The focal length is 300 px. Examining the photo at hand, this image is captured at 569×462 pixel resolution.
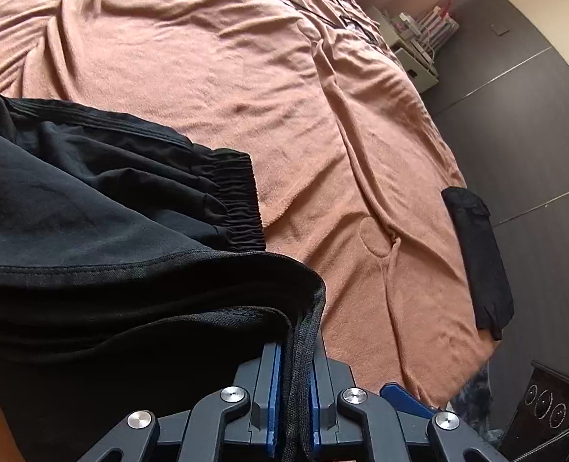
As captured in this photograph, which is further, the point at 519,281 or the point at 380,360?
the point at 519,281

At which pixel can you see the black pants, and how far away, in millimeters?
(60, 221), 108 millimeters

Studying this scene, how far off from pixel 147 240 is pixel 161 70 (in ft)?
0.675

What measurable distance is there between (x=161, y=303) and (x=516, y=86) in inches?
66.42

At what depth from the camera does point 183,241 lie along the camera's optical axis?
5.52 inches

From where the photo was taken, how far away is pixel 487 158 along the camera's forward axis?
1.200 m

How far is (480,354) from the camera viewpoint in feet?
1.319

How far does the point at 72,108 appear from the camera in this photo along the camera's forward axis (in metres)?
0.153

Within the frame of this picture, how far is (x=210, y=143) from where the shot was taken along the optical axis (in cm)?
24.1

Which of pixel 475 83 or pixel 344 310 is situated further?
pixel 475 83

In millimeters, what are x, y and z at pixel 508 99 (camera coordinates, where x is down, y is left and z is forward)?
(-681, -1089, 1083)

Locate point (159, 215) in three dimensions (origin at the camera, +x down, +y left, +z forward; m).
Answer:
(-0.009, 0.067, 0.154)

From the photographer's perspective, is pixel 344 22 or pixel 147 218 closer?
pixel 147 218

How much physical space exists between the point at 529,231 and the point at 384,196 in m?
1.175

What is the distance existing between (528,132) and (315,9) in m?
1.198

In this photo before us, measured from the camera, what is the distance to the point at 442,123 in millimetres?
1377

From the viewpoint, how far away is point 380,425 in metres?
0.059

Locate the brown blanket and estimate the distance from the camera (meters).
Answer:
(202, 64), 0.282 meters

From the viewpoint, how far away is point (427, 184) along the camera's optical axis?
0.480m
